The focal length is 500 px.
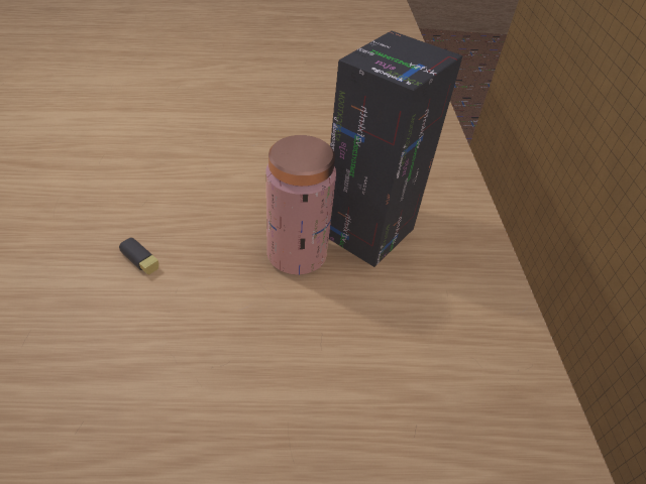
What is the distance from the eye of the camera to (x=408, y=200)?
0.496 meters

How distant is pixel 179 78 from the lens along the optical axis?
2.503 ft

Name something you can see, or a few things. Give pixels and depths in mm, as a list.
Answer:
- plug (138, 255): 488 mm
- jar (299, 203): 430 mm
- box (386, 139): 418 mm

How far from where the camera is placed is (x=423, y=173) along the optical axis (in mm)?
492

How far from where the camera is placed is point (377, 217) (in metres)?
0.476

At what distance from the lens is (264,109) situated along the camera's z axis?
0.715m

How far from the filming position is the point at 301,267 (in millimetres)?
491

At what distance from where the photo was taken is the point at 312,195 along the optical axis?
0.426m

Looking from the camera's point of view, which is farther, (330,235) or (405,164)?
(330,235)

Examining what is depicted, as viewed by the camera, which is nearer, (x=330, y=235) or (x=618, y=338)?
(x=330, y=235)

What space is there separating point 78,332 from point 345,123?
0.304 meters

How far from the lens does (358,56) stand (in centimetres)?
40.8

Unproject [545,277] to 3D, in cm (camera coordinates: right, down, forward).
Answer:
(48.8, 7.9, 114.7)

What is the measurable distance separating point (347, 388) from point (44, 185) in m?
0.426

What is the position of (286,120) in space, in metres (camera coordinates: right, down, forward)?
(-0.052, -0.170, 0.699)

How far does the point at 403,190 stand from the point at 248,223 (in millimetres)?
178

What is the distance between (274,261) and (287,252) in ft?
0.091

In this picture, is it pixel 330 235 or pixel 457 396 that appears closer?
pixel 457 396
